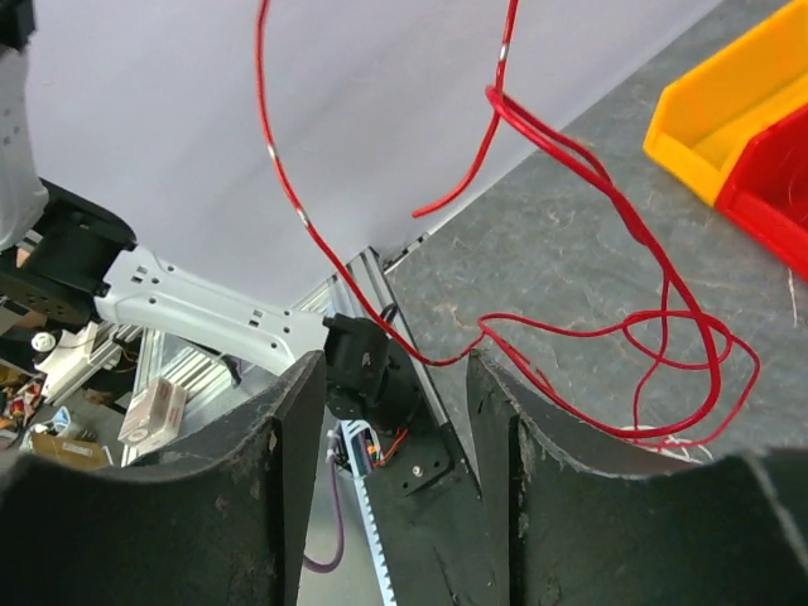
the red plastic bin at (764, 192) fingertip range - 44.1cm
